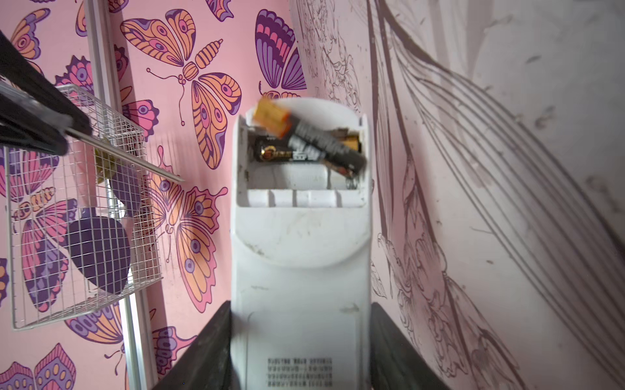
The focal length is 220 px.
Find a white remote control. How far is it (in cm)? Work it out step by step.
Location: (300, 270)
Edge pixels: (231, 243), (370, 245)
Apparent span = √((370 - 231)² + (245 - 243)²) = 139 px
Actual span ≈ 5.4 cm
Depth = focal length × actual span / apparent span = 220 × 5.4 / 139 = 8.5 cm
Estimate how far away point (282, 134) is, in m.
0.09
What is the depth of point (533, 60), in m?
0.07
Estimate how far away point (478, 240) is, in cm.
9.8
